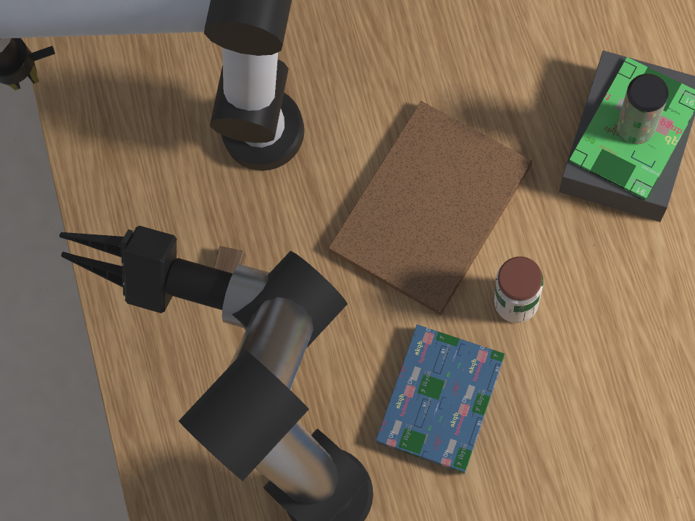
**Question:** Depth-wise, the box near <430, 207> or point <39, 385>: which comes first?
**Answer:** the box near <430, 207>

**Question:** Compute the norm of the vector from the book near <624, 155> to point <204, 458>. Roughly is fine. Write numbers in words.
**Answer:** seventy-two centimetres

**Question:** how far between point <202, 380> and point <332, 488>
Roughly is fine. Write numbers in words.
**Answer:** thirty-five centimetres

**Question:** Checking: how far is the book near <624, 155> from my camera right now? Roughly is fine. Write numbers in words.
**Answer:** one hundred ninety-one centimetres

